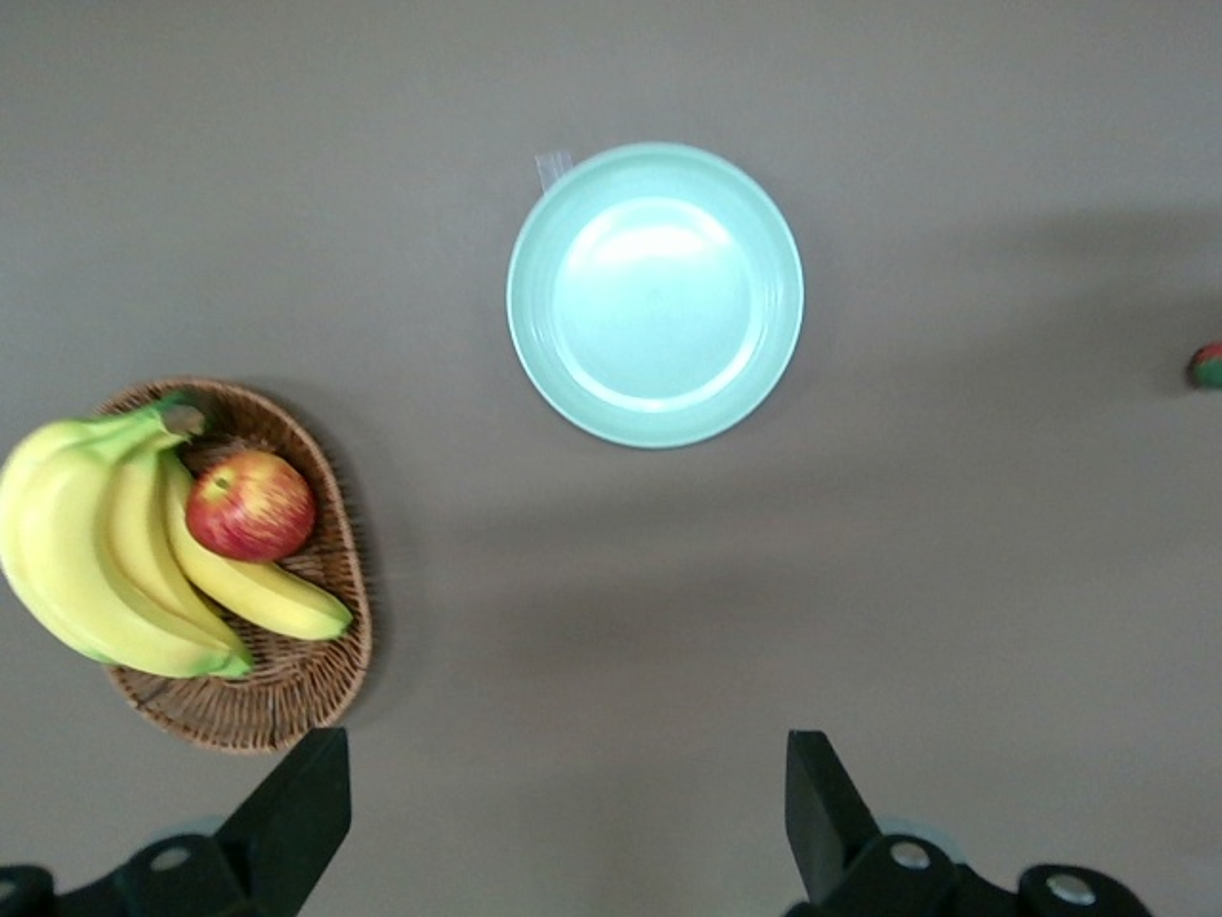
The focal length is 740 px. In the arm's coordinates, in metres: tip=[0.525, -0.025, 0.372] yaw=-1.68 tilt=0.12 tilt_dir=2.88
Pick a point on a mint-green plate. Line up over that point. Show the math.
Mint-green plate: pixel (655, 291)
Where the gripper would land: (611, 446)
Error right in the image ≈ 0.032 m
Error up in the image ≈ 0.108 m
Image right, in the arm's axes = (cos(yaw), sin(yaw)) = (cos(-1.68), sin(-1.68)) = (-0.109, -0.994)
Image up, in the arm's axes = (-sin(yaw), cos(yaw)) = (0.994, -0.109)
Move = error right × image right + error up × image up = 0.032 × (-0.109, -0.994) + 0.108 × (0.994, -0.109) = (0.104, -0.044) m
Goal = tip + move = (0.525, -0.025) + (0.104, -0.044) = (0.629, -0.069) m
Distance to move = √(0.104² + (-0.044)²) = 0.113 m
Lined up to begin with (within 0.02 m)? 0.113 ≥ 0.02, so no
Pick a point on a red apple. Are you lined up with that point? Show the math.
Red apple: pixel (252, 507)
Where the gripper would land: (611, 446)
Error right in the image ≈ -0.227 m
Error up in the image ≈ -0.022 m
Image right, in the arm's axes = (cos(yaw), sin(yaw)) = (cos(-1.68), sin(-1.68)) = (-0.109, -0.994)
Image up, in the arm's axes = (-sin(yaw), cos(yaw)) = (0.994, -0.109)
Move = error right × image right + error up × image up = -0.227 × (-0.109, -0.994) + (-0.022) × (0.994, -0.109) = (0.003, 0.228) m
Goal = tip + move = (0.525, -0.025) + (0.003, 0.228) = (0.528, 0.203) m
Distance to move = √(0.003² + 0.228²) = 0.228 m
Lined up (within 0.02 m)? 0.228 ≥ 0.02, so no
